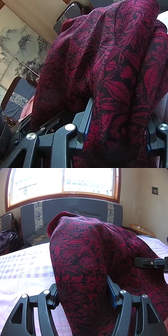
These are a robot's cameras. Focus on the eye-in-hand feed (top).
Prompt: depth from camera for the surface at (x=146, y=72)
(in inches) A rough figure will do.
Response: 3 in

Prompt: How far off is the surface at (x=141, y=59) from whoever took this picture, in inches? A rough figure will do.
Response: 3 in

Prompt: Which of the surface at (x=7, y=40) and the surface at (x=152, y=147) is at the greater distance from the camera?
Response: the surface at (x=7, y=40)

